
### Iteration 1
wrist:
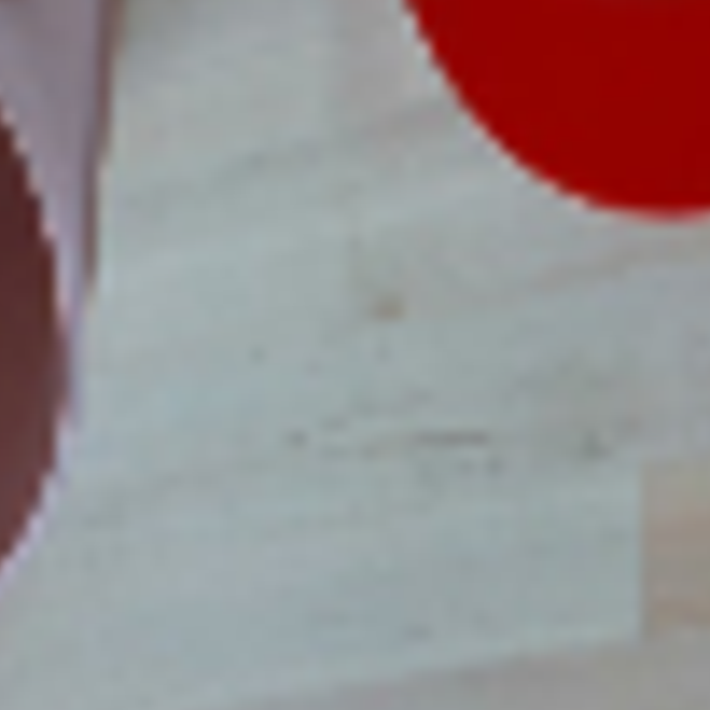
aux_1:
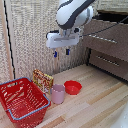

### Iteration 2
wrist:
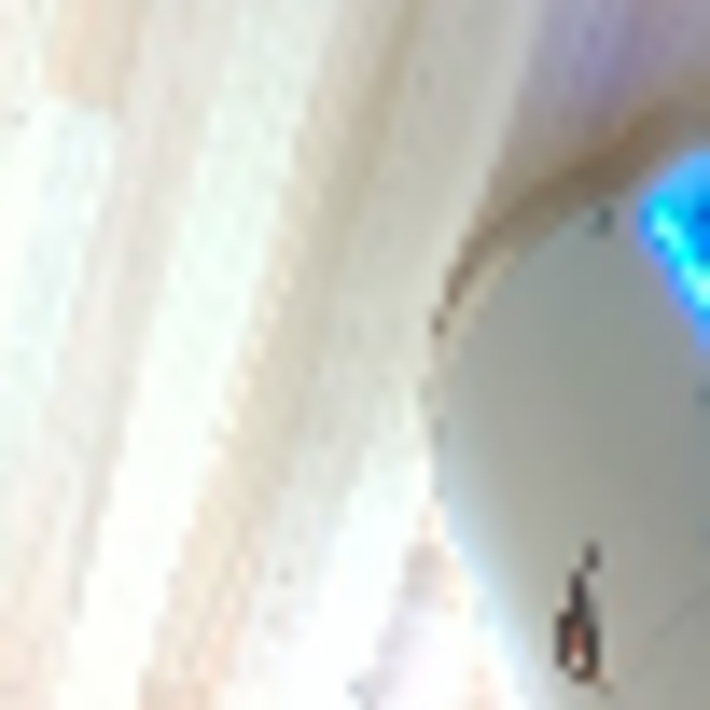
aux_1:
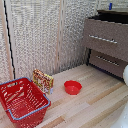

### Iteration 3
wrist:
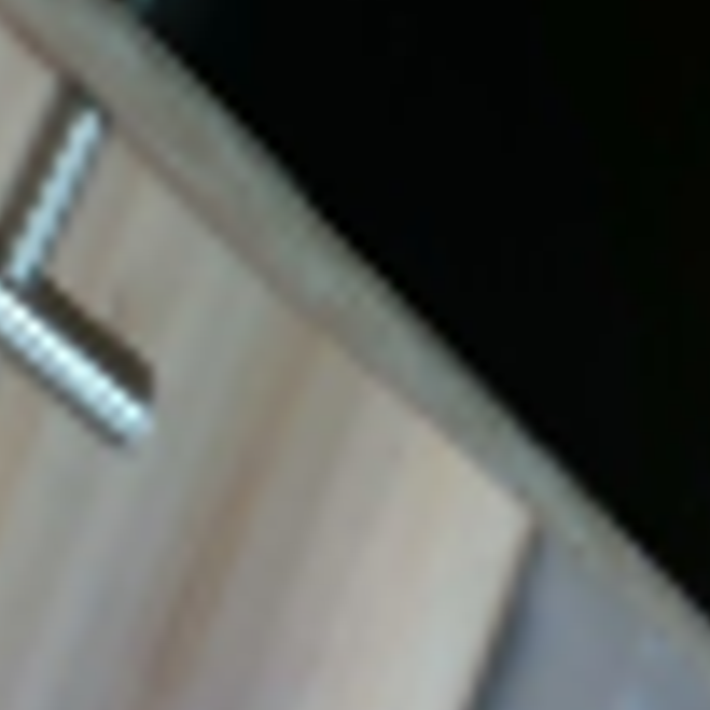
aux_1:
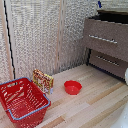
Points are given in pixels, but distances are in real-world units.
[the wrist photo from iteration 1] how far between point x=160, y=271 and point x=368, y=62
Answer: Around 5.7 cm, point to point.
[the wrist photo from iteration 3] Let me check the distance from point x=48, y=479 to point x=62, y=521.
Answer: I get 1.4 cm.
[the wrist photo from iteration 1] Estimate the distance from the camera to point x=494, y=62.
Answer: 32.3 cm or so.
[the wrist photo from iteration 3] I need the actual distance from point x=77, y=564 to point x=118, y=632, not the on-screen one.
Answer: That's roughly 3.0 cm.
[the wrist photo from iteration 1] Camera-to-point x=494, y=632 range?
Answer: It's roughly 40.5 cm from the lens.
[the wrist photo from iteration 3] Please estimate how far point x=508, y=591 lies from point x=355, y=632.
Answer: They're about 8.2 cm apart.
